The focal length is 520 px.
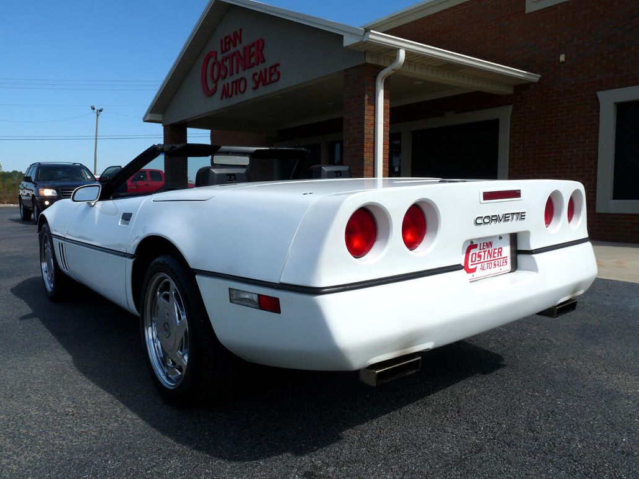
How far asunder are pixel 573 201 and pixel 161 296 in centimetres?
241

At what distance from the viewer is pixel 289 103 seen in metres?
13.8

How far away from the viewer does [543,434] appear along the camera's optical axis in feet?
7.45

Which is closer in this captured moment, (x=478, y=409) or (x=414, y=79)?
(x=478, y=409)

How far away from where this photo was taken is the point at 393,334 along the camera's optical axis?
197 centimetres

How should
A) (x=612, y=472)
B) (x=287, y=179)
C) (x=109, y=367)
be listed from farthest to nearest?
(x=287, y=179)
(x=109, y=367)
(x=612, y=472)

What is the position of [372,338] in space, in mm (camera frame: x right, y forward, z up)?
(194, 1920, -364)

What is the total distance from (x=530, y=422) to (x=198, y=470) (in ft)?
4.85

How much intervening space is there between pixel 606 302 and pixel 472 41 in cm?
864

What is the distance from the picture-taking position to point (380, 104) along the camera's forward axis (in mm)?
8977

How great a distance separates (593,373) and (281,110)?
1299 cm

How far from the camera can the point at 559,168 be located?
1036 cm

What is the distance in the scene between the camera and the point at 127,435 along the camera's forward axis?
2.29 meters

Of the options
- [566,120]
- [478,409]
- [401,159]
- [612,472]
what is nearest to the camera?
[612,472]

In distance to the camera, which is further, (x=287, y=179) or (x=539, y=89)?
(x=539, y=89)

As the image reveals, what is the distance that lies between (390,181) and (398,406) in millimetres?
1187

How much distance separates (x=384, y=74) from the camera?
8711mm

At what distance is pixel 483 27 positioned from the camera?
11478 millimetres

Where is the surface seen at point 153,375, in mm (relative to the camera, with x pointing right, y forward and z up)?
(-866, 2716, -706)

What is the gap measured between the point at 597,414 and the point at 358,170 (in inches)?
281

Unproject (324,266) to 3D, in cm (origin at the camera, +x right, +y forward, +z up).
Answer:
(2, 188, -10)

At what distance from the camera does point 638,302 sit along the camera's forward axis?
188 inches
